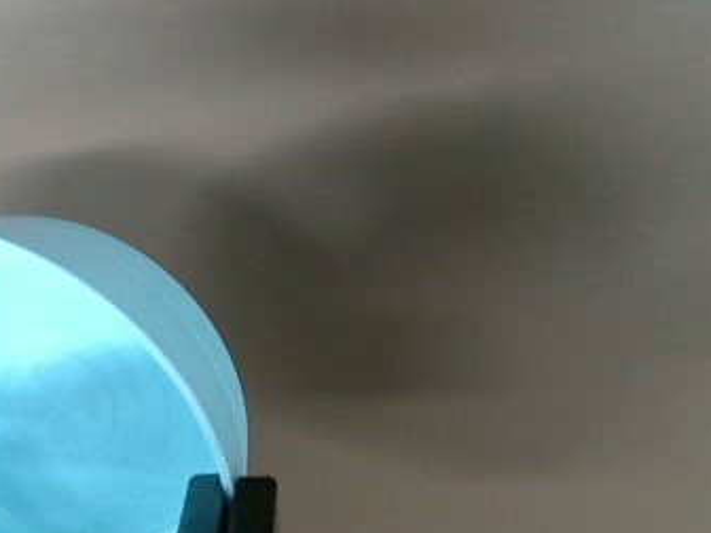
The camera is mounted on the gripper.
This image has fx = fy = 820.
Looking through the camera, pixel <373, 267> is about 23.1 cm away.
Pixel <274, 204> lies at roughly 22.8 cm from the camera.
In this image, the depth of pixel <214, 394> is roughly 15.9 cm.
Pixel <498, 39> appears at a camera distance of 19.9 cm.
